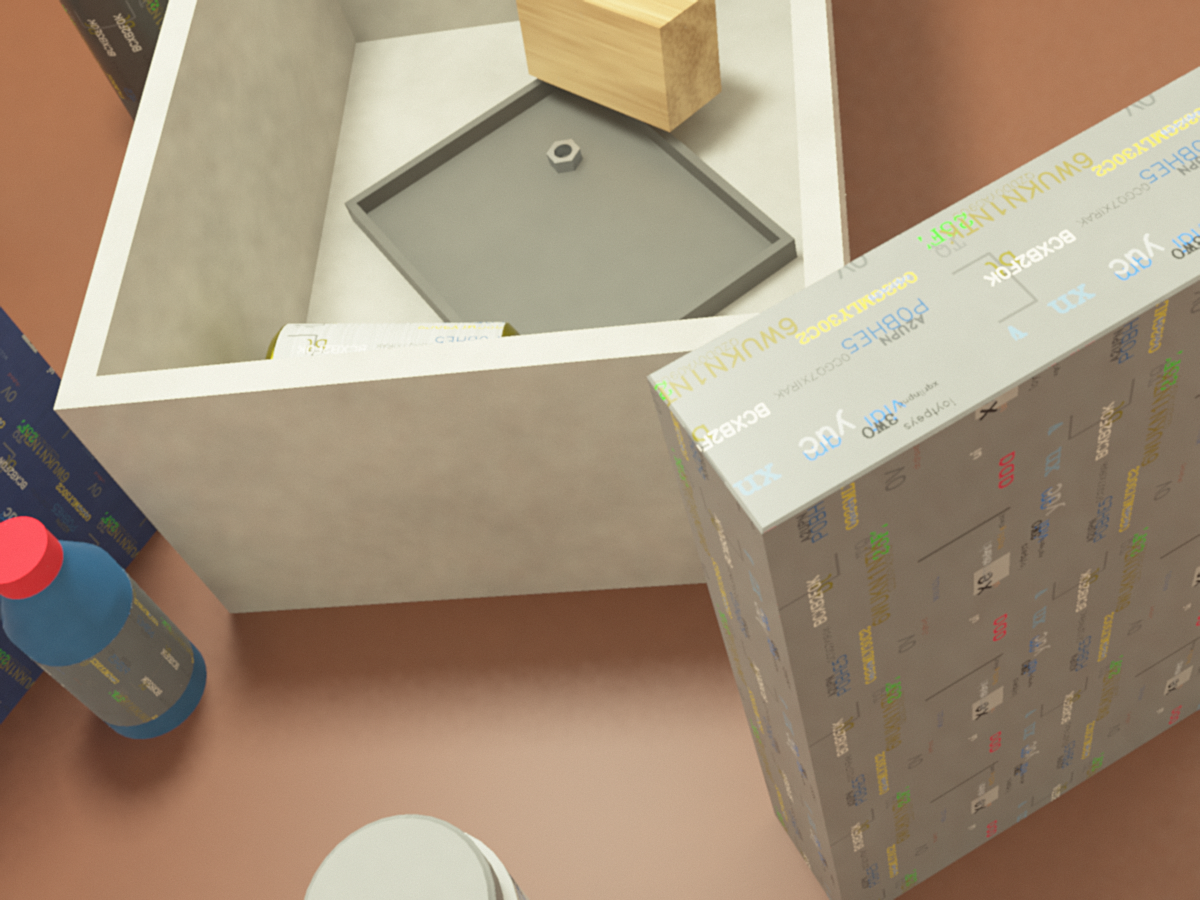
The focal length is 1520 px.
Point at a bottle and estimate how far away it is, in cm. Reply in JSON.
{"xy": [96, 631], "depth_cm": 61.8}
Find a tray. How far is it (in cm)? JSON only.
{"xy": [568, 228], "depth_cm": 80.2}
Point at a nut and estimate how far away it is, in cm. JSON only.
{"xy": [562, 151], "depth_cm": 82.9}
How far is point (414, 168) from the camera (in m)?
0.837
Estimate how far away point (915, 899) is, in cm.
58.2
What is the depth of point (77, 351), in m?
0.593
